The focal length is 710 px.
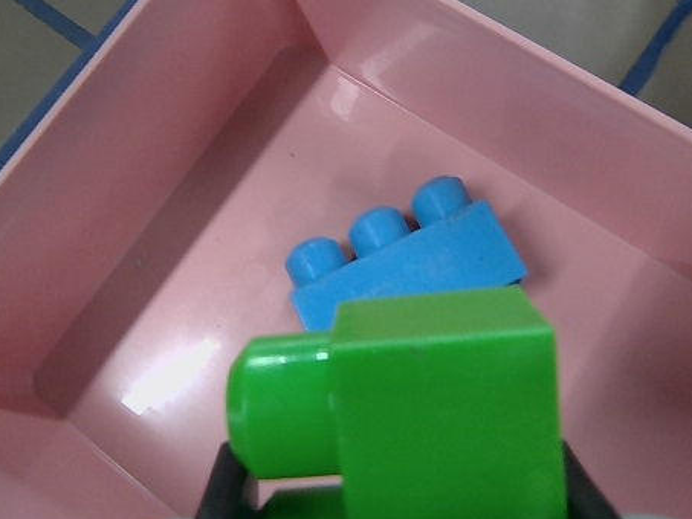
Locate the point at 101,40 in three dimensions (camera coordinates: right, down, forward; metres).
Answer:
(-0.137, -0.123, 0.392)

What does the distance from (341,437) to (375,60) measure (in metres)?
0.235

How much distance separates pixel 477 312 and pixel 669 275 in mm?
222

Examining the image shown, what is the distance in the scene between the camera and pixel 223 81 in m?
0.343

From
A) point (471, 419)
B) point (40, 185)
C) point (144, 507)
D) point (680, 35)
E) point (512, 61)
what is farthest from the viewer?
point (680, 35)

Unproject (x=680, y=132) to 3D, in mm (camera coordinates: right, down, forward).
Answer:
(110, -42, 232)

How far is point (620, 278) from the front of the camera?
0.327m

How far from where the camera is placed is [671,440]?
311 millimetres

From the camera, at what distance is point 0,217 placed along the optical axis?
274mm

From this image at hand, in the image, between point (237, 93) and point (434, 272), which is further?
point (237, 93)

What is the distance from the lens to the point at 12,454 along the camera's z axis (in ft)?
0.935

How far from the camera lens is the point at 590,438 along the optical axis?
315mm

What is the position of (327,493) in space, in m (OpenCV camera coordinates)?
(-0.004, 0.048, 0.148)

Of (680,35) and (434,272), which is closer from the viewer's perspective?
(434,272)

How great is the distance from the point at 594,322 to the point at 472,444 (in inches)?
8.53

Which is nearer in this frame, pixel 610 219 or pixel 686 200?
pixel 686 200

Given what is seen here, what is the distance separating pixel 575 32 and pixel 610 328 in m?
0.150

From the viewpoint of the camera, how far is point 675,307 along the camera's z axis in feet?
1.054

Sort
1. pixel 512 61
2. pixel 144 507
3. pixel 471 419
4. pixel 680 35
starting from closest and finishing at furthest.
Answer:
1. pixel 471 419
2. pixel 512 61
3. pixel 144 507
4. pixel 680 35

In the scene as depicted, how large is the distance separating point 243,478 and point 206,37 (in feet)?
0.746

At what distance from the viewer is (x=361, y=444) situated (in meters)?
0.130

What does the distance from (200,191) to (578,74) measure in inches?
7.78

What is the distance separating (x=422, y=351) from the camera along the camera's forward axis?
127 mm
